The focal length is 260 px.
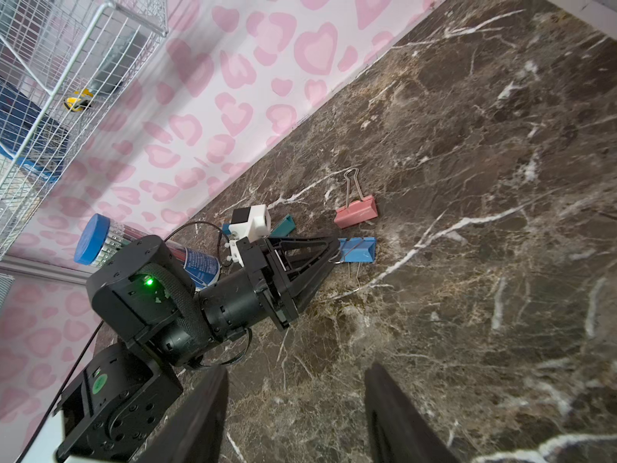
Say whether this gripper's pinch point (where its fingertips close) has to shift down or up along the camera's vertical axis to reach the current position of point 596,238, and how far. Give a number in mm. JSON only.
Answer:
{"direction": "up", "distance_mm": 46}

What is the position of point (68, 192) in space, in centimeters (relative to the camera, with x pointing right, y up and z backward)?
(-53.3, 8.0, -53.6)

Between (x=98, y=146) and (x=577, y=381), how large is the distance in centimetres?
70.2

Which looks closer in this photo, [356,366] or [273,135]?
[356,366]

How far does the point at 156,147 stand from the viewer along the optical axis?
49.9cm

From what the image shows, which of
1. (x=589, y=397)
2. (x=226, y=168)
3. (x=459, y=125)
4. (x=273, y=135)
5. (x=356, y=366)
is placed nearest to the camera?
(x=589, y=397)

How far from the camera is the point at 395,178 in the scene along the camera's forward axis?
0.328 metres

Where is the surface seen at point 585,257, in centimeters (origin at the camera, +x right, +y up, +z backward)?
(21.1, -1.9, -21.3)

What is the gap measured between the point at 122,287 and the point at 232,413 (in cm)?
25.3

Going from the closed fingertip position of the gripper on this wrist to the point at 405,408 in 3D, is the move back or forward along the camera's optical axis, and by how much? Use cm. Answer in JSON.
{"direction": "back", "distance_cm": 2.2}

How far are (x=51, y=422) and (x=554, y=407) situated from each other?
38.7cm

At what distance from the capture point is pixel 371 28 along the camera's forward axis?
1.374 ft

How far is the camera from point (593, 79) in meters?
0.249

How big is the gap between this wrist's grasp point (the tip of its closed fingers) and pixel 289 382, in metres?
0.256

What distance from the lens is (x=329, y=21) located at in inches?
15.71

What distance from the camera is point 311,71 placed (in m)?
0.451

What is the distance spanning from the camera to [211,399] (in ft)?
0.247

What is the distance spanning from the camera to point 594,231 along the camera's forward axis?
0.706 ft

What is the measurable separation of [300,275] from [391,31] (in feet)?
1.336

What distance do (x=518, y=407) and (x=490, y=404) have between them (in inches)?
0.66

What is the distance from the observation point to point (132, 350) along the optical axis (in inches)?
8.14

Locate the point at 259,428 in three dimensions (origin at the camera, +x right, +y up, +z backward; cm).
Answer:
(-6.3, -23.1, -32.1)

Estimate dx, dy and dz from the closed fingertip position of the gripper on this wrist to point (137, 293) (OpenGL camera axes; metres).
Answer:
(-0.134, 0.004, -0.107)

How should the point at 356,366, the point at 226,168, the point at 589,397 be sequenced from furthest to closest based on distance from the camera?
the point at 226,168, the point at 356,366, the point at 589,397

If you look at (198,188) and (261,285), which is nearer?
(261,285)

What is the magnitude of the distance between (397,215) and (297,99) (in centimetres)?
30.1

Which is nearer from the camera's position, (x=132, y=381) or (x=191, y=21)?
(x=132, y=381)
